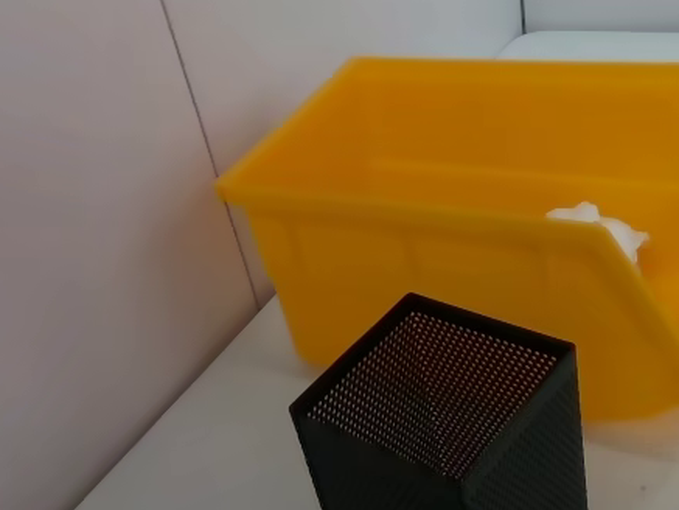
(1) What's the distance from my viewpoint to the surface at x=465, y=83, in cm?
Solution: About 49.0 cm
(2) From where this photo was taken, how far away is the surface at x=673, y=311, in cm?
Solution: About 46.8 cm
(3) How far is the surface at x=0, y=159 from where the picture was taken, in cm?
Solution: About 40.3 cm
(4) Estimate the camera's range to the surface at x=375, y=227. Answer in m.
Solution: About 0.408 m
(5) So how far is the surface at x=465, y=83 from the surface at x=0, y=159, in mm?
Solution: About 228 mm
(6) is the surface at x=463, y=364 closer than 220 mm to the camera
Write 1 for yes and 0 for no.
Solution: 0
